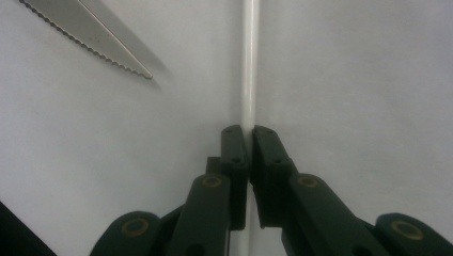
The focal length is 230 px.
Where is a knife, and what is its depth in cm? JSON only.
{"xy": [68, 15], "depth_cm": 9.7}
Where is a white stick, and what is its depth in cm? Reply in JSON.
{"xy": [252, 24], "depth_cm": 10.2}
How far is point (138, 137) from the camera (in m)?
0.115
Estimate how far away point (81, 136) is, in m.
0.116
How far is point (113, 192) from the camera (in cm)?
12.1
